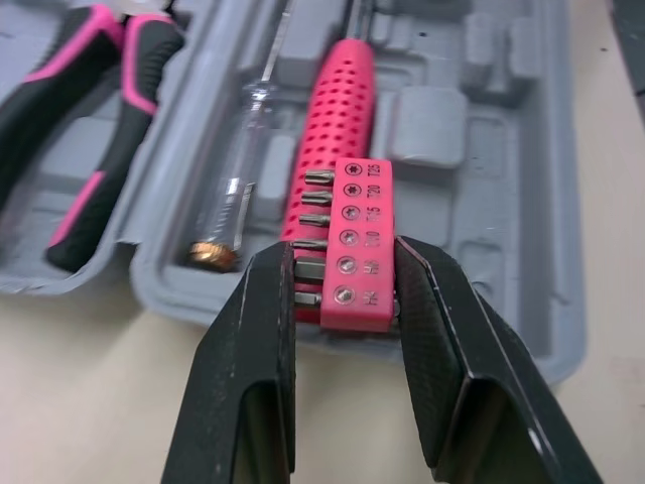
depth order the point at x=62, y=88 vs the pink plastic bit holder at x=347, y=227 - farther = point at x=62, y=88
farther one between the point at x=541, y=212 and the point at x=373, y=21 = point at x=373, y=21
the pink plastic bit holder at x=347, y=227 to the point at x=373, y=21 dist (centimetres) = 10.1
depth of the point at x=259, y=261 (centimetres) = 8.2
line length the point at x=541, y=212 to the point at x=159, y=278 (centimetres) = 11.1
